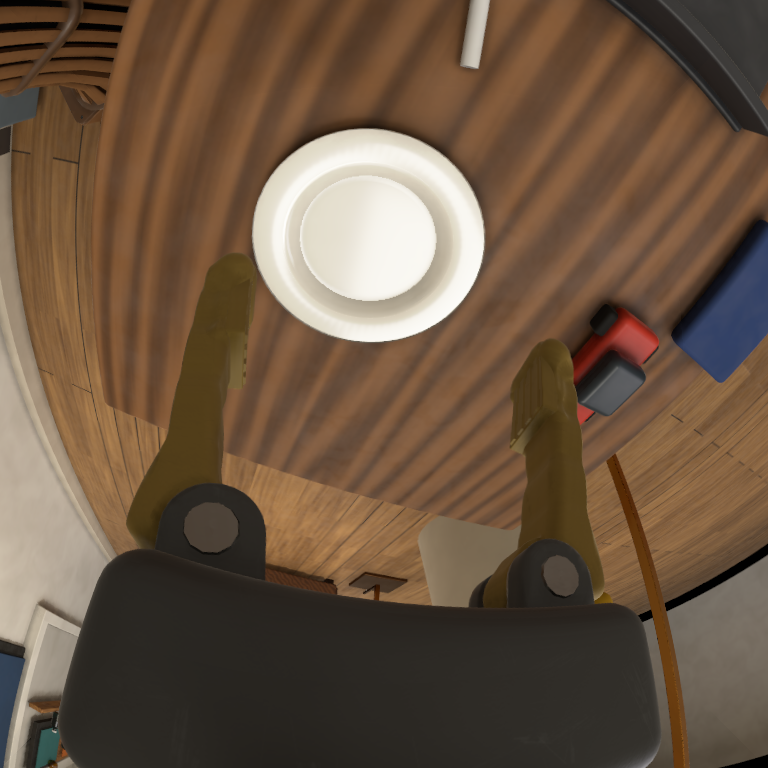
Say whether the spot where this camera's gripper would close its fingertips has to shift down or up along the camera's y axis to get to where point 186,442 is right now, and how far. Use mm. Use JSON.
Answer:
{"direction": "down", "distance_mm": 32}

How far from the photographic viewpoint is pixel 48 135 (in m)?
0.689

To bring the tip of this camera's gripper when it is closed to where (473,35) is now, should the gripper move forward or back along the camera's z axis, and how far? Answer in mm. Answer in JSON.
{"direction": "forward", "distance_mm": 24}

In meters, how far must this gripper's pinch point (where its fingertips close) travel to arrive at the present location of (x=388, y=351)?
0.206

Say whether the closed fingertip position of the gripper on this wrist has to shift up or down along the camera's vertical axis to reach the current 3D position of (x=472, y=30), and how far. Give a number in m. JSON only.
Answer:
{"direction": "up", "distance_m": 0.193}

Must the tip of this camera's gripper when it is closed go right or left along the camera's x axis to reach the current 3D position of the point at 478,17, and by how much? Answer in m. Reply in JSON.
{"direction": "right", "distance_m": 0.053}

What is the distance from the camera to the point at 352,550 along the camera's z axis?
2.322 metres

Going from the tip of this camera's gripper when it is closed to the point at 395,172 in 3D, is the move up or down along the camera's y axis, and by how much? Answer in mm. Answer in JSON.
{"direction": "up", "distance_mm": 119}

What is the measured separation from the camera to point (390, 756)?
27 mm

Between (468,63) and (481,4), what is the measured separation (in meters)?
0.044

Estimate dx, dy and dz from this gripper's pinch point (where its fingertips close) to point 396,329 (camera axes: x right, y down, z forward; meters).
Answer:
(0.006, -0.023, 0.173)

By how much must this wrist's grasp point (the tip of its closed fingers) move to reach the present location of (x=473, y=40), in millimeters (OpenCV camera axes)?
(50, -188, 26)

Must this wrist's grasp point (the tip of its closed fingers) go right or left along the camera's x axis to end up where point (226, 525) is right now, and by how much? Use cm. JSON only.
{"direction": "left", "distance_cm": 2.9}

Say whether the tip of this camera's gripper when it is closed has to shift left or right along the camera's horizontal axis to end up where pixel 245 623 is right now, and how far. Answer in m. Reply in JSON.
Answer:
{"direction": "left", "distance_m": 0.020}

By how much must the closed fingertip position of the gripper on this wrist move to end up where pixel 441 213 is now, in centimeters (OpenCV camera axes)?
(3.5, -9.7, 10.9)

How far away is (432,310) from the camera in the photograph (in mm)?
293

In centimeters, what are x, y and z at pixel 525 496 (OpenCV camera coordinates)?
(3.9, 3.1, 9.8)

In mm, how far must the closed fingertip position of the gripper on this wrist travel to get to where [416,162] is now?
149
